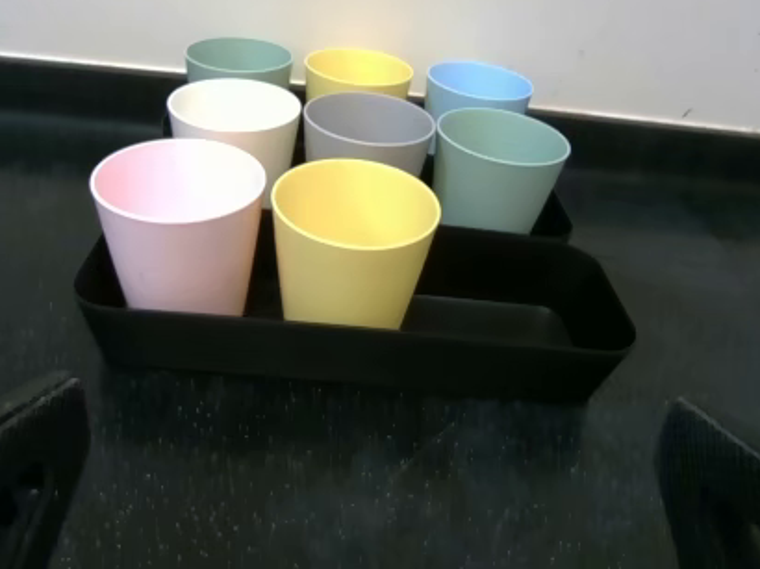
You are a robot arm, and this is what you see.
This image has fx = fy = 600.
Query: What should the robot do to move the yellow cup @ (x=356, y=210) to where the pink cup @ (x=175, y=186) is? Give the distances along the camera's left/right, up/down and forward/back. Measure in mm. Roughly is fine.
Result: left 92 millimeters / up 12 millimeters / back 9 millimeters
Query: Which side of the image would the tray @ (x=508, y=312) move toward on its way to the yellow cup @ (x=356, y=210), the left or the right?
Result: left
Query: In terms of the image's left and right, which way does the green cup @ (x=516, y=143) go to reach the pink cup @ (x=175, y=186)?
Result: left
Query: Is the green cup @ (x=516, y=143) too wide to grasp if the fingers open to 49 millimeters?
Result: yes
